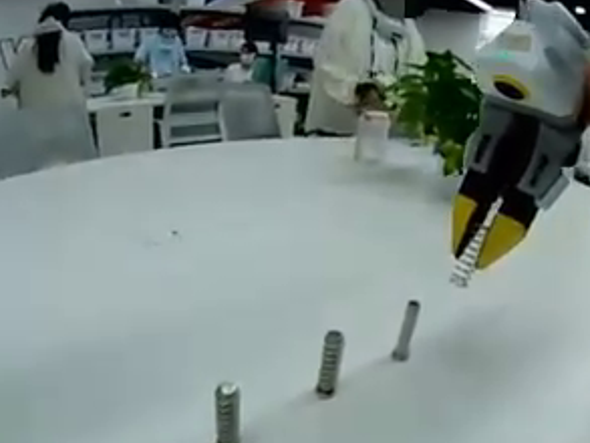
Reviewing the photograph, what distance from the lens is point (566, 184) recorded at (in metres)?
0.266

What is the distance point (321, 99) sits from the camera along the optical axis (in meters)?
1.754

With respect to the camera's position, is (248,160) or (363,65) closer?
(248,160)

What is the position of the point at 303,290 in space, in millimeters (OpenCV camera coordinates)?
(9, 77, 471)

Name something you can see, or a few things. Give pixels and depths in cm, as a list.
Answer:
- spring (474, 252): 30.3 cm

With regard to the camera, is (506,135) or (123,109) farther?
(123,109)

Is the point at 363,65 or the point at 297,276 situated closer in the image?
the point at 297,276

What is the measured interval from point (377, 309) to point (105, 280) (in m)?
0.313

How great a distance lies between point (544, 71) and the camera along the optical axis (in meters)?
0.229

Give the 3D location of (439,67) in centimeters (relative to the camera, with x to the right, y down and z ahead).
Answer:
(31.8, -36.5, 89.3)

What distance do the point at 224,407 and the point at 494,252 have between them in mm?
217

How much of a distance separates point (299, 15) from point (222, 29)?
1.040 m

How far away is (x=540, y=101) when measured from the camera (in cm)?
24.7

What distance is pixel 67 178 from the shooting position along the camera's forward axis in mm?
889

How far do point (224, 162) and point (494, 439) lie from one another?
88.8cm

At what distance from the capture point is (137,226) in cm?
62.0

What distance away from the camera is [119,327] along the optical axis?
38.0cm

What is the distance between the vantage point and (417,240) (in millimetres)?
658
